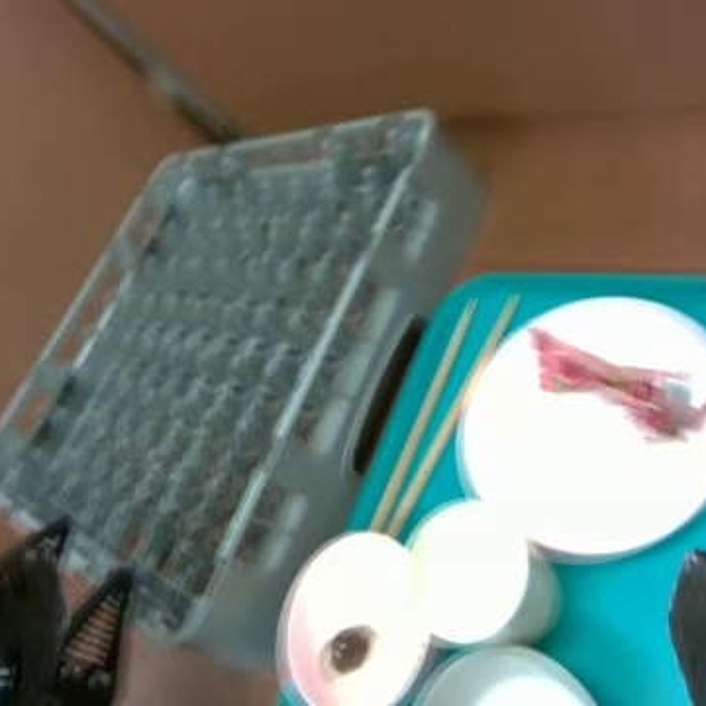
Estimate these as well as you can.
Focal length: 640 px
In a 180-degree rotated copy of this photo, is the gripper to the right of the cup?
Answer:
yes
After mirroring the image left-to-right, on which side of the gripper, left or right, would the cup sit?
Answer:
left
